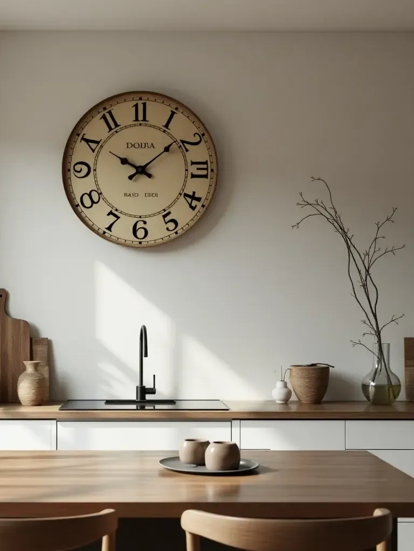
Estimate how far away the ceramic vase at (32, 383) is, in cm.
357.0
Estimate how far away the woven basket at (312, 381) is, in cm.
359.4
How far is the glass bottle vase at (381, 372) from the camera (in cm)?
358.8
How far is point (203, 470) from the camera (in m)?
2.049
